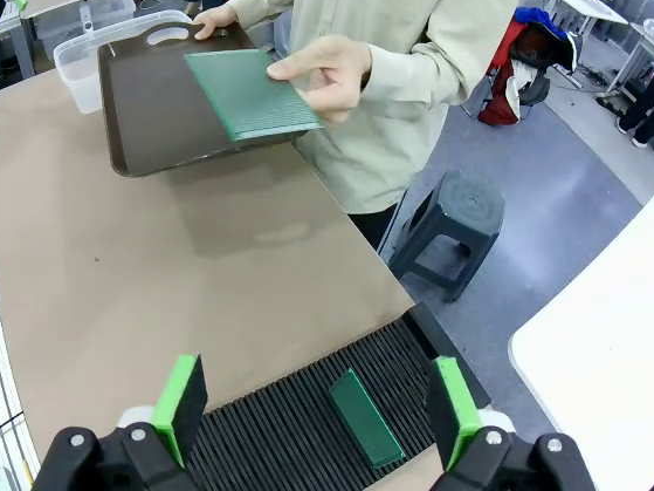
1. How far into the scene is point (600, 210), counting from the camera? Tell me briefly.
From where the picture was taken, point (600, 210) is about 2340 mm away.
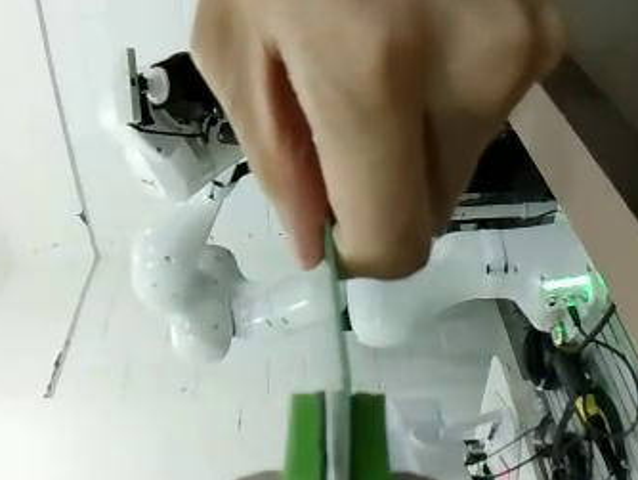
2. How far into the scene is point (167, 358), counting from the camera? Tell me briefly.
From where the picture was taken, point (167, 358) is about 3249 mm away.
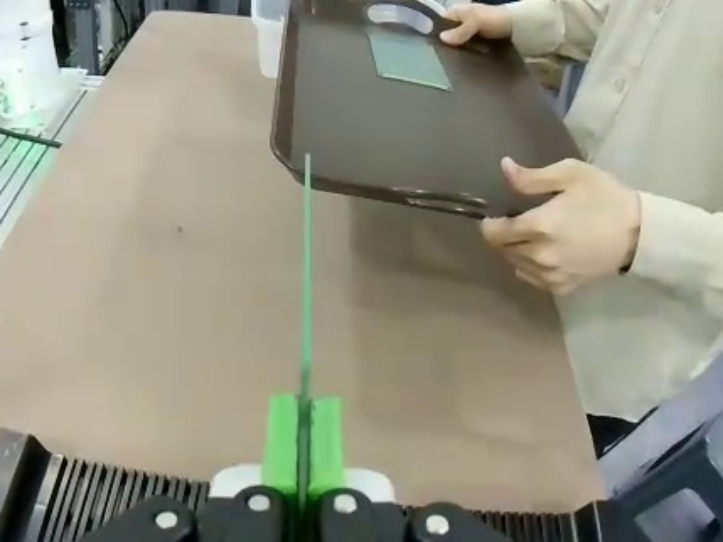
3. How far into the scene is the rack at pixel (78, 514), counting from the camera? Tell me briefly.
From where the picture was taken, the rack at pixel (78, 514) is about 365 mm away.
